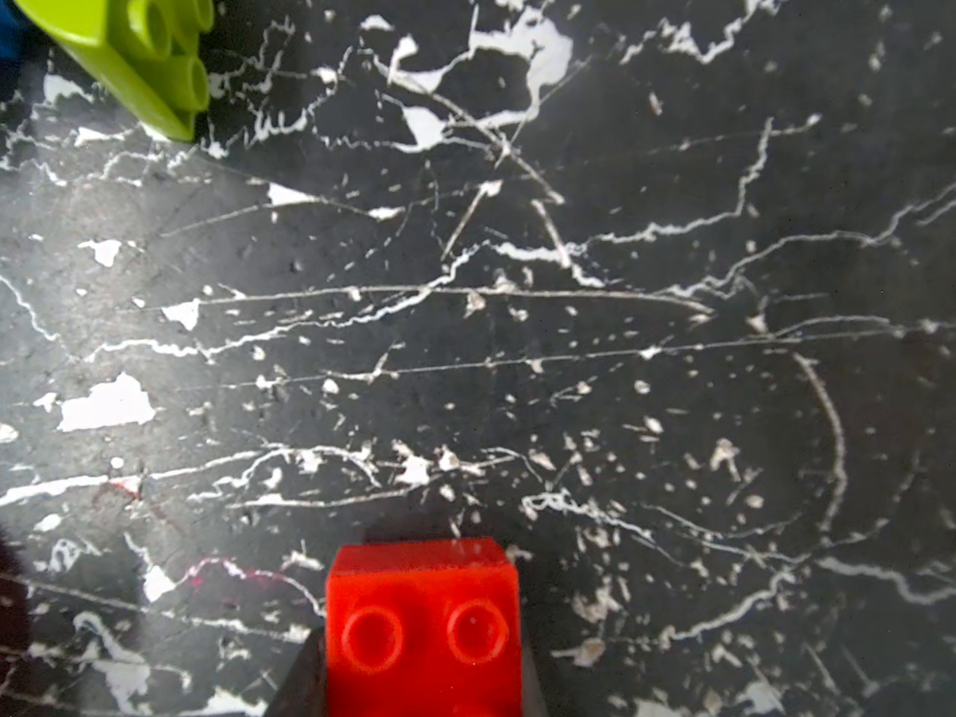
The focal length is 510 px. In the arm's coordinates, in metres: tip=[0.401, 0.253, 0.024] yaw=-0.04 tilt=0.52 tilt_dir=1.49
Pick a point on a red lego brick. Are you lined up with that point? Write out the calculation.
Red lego brick: pixel (425, 664)
Where the gripper would land: (432, 657)
Gap right in the image ~ -0.002 m
Gap up in the image ~ 0.005 m
Image right, in the arm's axes = (cos(yaw), sin(yaw)) = (cos(-0.04), sin(-0.04)) = (0.999, -0.040)
Image up, in the arm's axes = (-sin(yaw), cos(yaw)) = (0.040, 0.999)
Move = gap right * image right + gap up * image up = -0.002 * (0.999, -0.040) + 0.005 * (0.040, 0.999) = (-0.002, 0.005) m
New position = tip + move = (0.401, 0.253) + (-0.002, 0.005) = (0.399, 0.258) m
Distance to move = sqrt((-0.002)**2 + 0.005**2) = 0.005 m
Lined up (within 0.02 m)? 0.005 < 0.02, so yes
